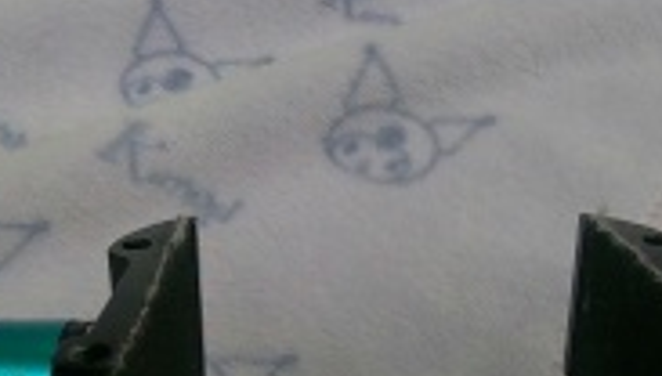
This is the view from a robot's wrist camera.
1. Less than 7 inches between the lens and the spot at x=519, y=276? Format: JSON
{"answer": true}
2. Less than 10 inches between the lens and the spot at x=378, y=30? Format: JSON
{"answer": true}
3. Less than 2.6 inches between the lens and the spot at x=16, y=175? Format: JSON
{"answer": false}
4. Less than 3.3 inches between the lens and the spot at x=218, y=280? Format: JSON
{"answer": false}
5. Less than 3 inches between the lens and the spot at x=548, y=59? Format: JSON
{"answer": false}
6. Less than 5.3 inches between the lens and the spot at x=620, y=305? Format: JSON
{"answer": true}
